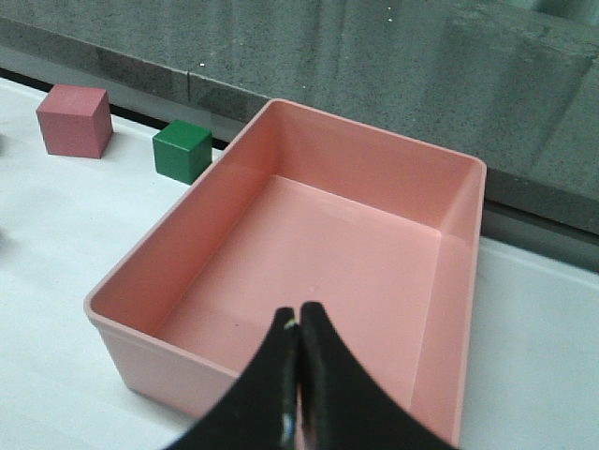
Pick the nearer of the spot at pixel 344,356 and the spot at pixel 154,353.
the spot at pixel 344,356
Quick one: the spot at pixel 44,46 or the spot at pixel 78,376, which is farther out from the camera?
the spot at pixel 44,46
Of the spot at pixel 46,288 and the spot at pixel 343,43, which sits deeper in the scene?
the spot at pixel 343,43
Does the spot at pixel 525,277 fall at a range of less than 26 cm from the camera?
no
